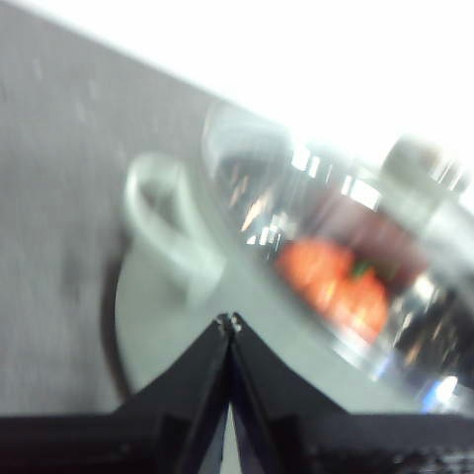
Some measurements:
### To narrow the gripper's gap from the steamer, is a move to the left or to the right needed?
Left.

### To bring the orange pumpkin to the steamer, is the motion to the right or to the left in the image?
Left.

